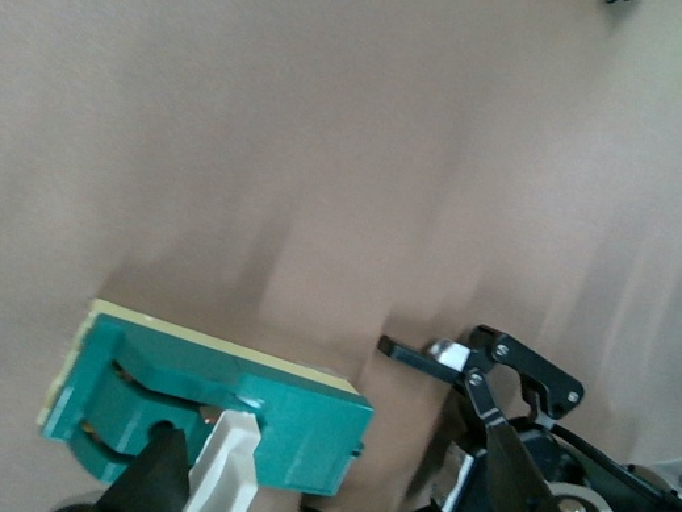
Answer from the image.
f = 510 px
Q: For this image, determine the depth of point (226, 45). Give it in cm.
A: 19.2 centimeters.
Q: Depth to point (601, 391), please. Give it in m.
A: 0.342 meters.
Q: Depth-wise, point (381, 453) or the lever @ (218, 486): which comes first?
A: The lever @ (218, 486).
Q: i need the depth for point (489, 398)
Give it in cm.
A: 24.2 centimeters.
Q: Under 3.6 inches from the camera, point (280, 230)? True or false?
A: False.
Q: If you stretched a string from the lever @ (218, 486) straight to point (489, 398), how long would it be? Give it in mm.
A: 137 millimeters.
